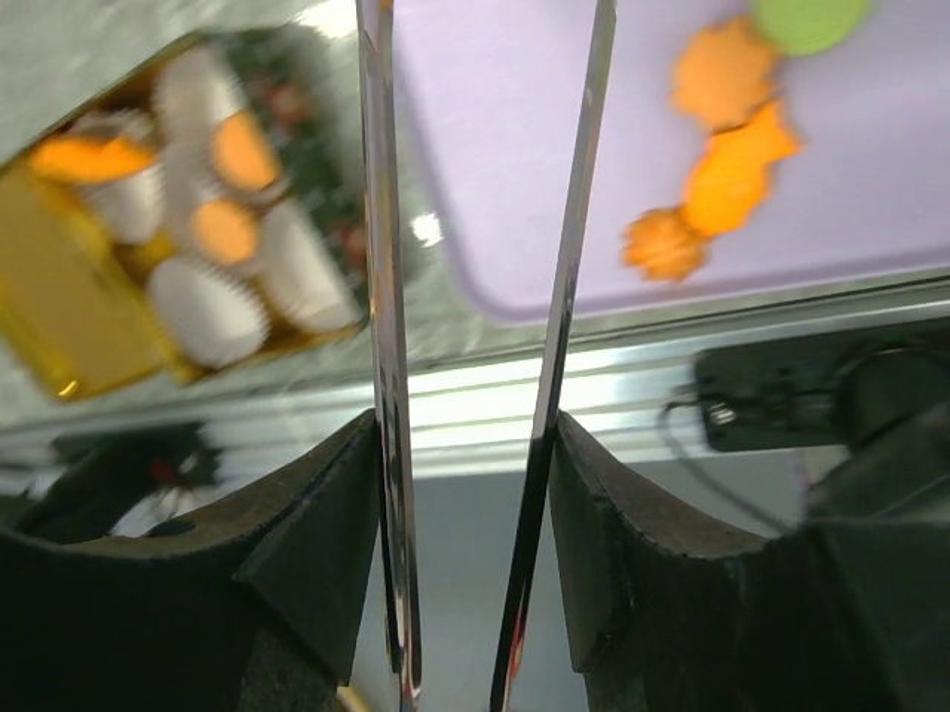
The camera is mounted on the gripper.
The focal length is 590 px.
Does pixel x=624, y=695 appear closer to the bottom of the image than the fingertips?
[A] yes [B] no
[A] yes

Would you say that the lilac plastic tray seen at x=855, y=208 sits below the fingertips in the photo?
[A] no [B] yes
[A] no

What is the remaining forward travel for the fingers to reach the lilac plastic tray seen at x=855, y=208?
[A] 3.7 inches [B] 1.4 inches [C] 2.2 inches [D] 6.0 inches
[D] 6.0 inches

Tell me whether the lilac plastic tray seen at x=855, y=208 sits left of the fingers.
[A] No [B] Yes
[A] No

